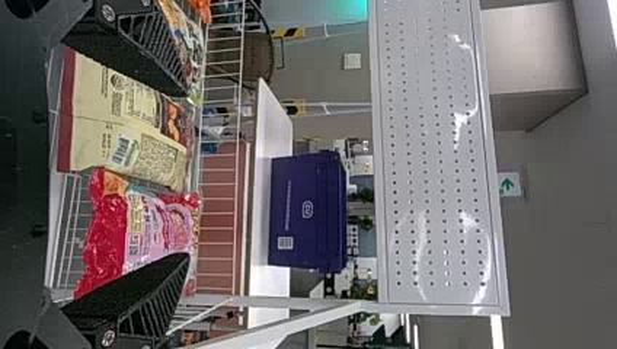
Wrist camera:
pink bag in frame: Y
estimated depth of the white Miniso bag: No white Miniso bag in view
